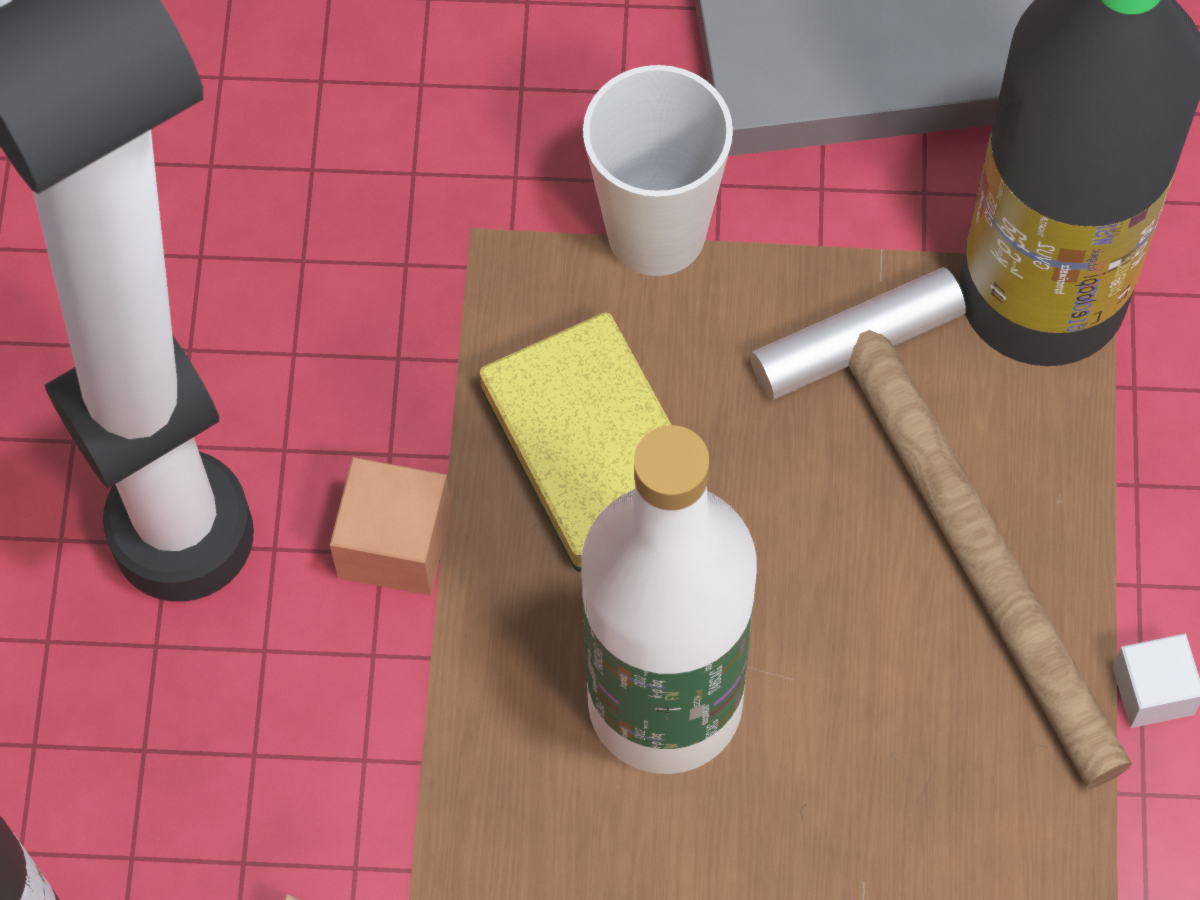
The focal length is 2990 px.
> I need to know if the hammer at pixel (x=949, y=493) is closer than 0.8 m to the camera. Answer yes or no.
No
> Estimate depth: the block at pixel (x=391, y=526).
1.45 m
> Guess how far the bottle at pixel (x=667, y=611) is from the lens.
1.26 m
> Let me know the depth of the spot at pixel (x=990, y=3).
1.58 m
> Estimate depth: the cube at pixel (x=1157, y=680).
1.43 m
